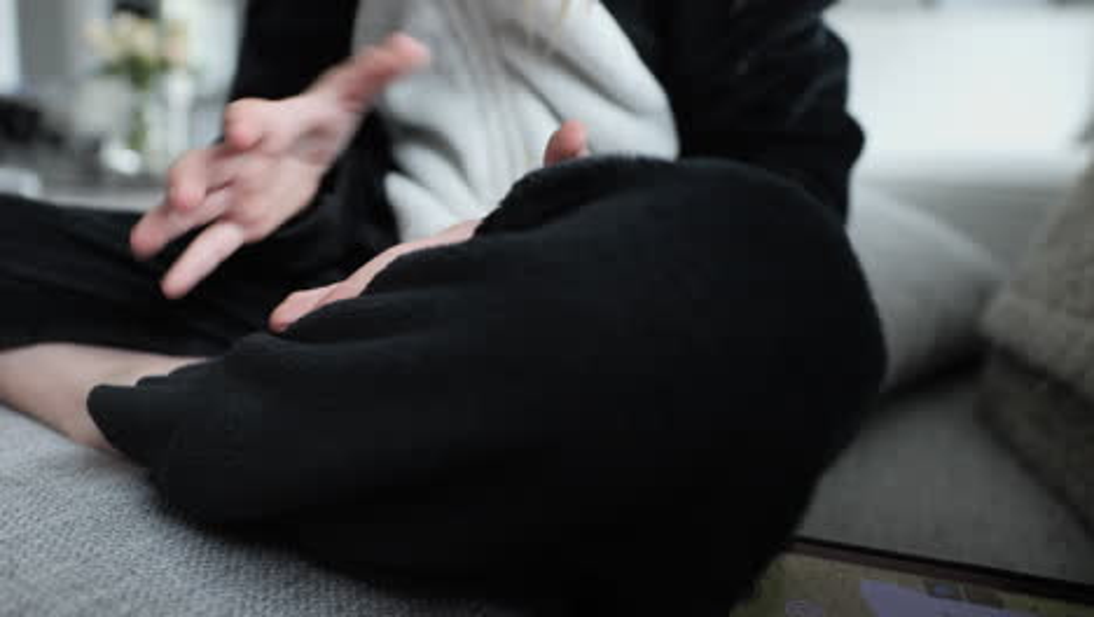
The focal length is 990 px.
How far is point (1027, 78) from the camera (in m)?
1.496
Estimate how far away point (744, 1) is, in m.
0.648
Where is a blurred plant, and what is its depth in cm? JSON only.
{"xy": [139, 61], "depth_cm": 197.2}
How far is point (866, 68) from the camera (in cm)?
158.0
